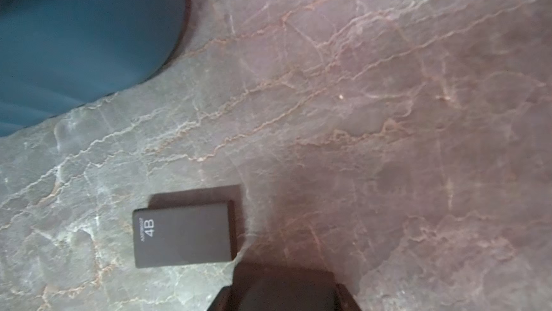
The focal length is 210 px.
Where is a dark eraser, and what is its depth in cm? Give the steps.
Location: (180, 235)
Opposite edges: (133, 238), (235, 231)
Apparent span = sqrt((235 - 133)^2 + (238 - 231)^2) = 102 px
Physical span ≈ 4.6 cm
Distance from the camera = focal length * physical span / apparent span = 210 * 4.6 / 102 = 9.5 cm
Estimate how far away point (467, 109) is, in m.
0.096
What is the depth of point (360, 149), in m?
0.099
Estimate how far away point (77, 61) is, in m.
0.074
